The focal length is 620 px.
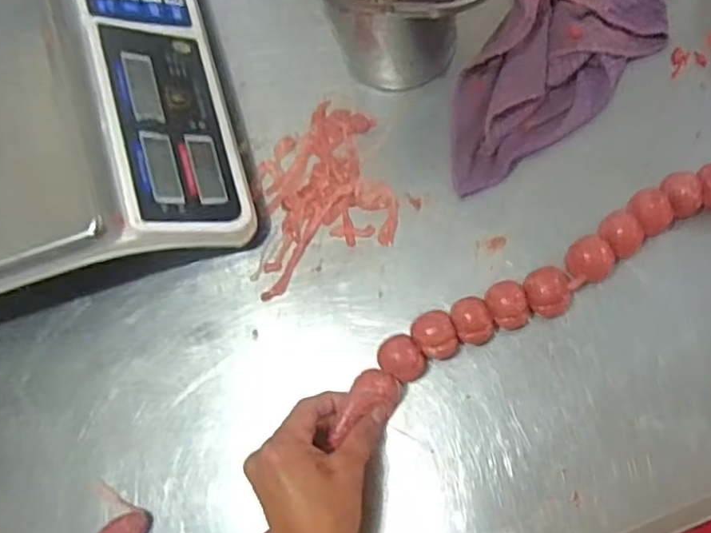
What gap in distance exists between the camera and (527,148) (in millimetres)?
535

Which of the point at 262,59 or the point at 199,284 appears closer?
the point at 199,284

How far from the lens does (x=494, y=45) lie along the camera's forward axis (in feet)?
1.859

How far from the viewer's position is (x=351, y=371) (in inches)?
20.36

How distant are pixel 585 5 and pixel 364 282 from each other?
1.043 feet

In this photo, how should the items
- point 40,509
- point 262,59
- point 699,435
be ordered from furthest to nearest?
point 262,59 → point 40,509 → point 699,435

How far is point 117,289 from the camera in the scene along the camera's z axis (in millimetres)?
590

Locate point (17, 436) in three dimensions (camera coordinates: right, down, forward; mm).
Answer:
(-265, 142, 558)

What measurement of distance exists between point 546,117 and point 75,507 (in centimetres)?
50.2

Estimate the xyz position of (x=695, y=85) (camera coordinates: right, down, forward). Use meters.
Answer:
(0.308, -0.163, 0.532)

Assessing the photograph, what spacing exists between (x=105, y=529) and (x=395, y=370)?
25.0 cm

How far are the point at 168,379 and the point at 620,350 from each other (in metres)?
0.374

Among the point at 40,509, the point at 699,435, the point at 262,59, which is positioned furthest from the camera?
the point at 262,59

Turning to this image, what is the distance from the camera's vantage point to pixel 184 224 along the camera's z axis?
20.41 inches

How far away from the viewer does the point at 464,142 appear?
55.6 cm

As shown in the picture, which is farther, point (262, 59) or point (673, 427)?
point (262, 59)

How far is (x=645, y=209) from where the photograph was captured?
0.477 m

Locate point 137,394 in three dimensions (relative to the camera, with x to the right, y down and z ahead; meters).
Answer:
(-0.172, 0.109, 0.551)

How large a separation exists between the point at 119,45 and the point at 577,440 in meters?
0.487

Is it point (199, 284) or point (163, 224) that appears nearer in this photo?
point (163, 224)

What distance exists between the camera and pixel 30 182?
20.33 inches

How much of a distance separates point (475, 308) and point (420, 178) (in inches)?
5.36

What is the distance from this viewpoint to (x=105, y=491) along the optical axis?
0.527 m
